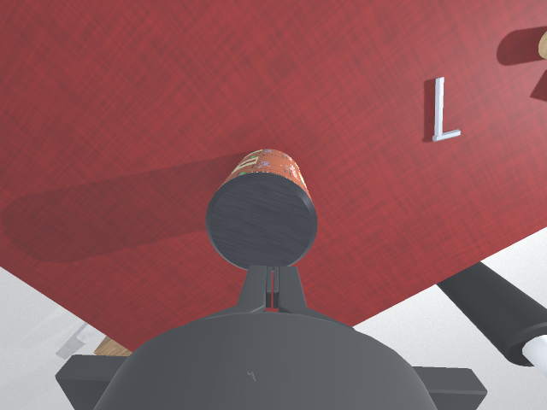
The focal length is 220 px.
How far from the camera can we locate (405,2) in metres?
0.182

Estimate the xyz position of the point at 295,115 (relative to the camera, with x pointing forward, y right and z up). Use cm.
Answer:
(21.7, 2.2, 8.8)

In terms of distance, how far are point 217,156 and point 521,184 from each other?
332 mm

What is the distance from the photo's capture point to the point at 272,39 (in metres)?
0.194

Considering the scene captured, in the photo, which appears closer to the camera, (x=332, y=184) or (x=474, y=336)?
(x=332, y=184)

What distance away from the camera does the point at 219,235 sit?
143 millimetres

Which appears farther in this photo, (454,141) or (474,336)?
(474,336)

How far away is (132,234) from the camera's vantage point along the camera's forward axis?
0.890ft

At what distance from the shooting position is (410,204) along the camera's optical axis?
0.249 metres

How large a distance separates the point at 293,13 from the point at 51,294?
458 mm

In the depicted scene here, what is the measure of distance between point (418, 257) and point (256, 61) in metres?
0.290

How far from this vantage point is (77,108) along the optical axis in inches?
8.58

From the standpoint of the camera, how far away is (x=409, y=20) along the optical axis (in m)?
0.187

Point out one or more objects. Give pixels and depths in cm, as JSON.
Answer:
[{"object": "hex key", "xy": [439, 114], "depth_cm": 20.8}, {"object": "can", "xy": [262, 213], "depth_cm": 13.6}]

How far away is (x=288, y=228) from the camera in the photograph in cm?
14.0

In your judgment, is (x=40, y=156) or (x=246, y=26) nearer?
(x=246, y=26)

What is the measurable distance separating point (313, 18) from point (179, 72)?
12.9cm

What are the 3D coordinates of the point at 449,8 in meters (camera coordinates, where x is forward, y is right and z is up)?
(0.183, 0.148, 0.165)
